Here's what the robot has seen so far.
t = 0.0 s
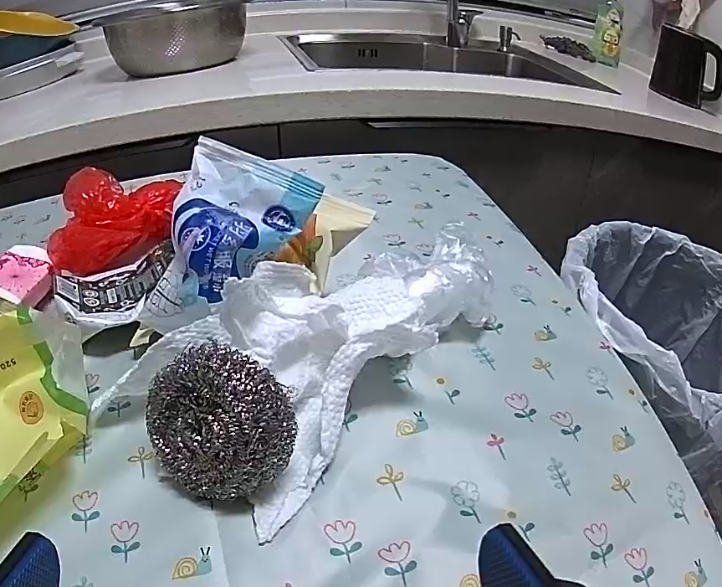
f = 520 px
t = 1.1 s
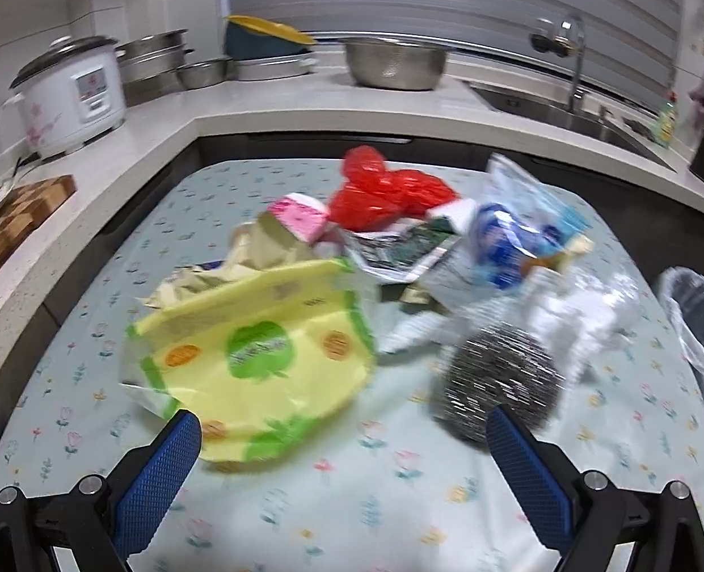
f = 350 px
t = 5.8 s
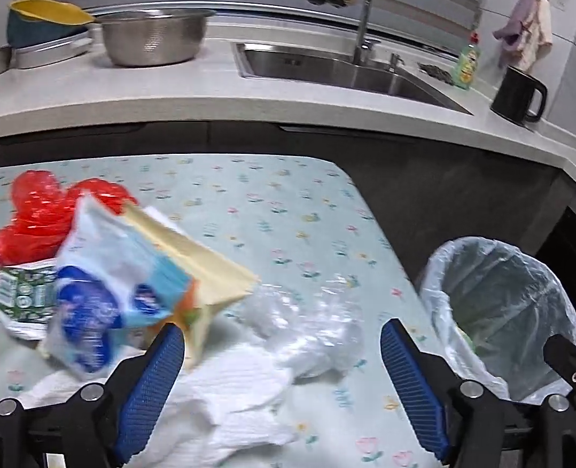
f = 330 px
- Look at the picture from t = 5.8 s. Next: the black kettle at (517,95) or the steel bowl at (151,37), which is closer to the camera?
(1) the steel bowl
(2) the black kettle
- 1
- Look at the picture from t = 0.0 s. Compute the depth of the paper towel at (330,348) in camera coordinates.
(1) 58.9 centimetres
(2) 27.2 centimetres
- 2
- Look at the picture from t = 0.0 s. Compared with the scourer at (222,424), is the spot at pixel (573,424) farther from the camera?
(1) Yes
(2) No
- 1
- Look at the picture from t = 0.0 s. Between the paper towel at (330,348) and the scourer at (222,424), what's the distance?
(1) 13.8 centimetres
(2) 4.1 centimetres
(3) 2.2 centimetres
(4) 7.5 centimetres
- 4
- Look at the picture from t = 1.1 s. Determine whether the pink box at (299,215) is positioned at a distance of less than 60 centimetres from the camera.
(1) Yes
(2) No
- 1
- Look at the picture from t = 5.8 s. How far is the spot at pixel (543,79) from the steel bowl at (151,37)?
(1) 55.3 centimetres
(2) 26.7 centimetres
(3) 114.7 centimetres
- 3
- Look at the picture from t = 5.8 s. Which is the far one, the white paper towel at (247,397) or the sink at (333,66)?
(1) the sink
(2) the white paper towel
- 1
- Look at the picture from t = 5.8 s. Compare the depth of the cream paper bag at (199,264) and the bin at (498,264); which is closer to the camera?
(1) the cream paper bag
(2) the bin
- 1
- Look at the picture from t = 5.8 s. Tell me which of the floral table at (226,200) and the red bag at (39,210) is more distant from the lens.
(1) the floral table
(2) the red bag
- 1
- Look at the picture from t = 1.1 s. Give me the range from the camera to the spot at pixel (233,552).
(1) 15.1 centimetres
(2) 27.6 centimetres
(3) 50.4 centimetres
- 1
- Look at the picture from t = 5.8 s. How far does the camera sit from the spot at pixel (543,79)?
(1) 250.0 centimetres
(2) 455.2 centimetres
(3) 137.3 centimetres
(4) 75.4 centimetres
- 4
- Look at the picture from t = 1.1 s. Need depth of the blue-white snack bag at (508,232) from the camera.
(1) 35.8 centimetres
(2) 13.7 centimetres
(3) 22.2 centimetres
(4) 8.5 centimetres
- 3
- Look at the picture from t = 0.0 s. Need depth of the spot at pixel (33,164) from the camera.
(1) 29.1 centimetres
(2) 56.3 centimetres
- 2
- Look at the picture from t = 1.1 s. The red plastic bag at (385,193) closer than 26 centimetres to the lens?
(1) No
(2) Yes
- 1
